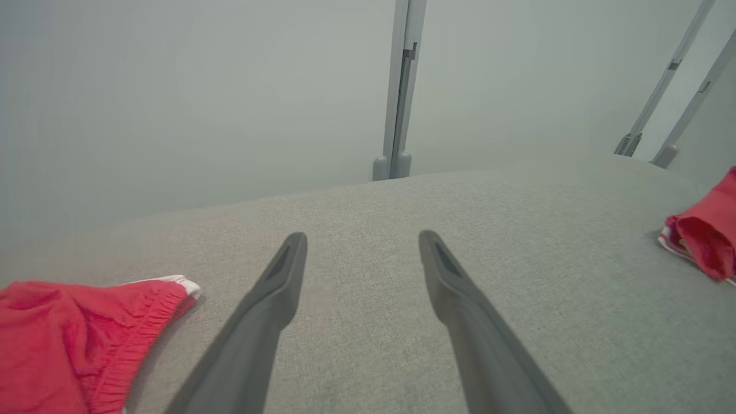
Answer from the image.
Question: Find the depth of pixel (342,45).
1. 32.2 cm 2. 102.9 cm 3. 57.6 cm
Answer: 3

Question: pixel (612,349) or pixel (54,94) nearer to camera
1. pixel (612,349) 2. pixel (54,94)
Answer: 1

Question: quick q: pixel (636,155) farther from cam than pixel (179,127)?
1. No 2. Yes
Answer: 2

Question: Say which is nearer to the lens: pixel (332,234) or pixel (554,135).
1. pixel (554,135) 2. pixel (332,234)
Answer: 2

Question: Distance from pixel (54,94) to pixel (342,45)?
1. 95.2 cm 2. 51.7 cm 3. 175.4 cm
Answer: 2

